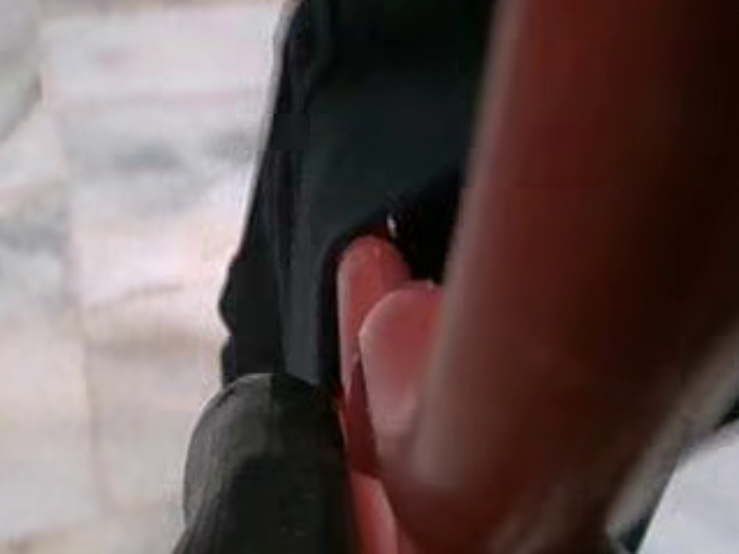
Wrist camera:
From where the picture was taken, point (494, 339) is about 6.9 centimeters away.
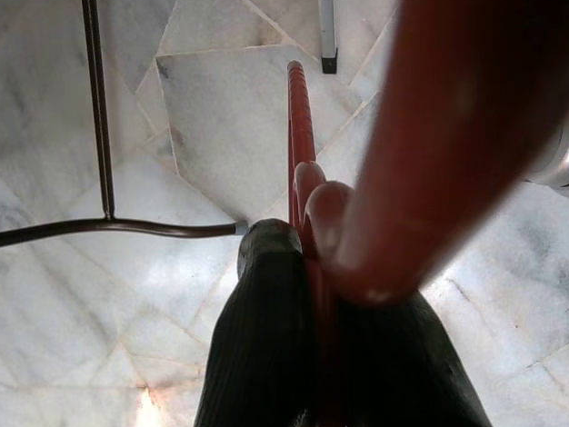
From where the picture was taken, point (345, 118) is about 57.2 centimeters away.
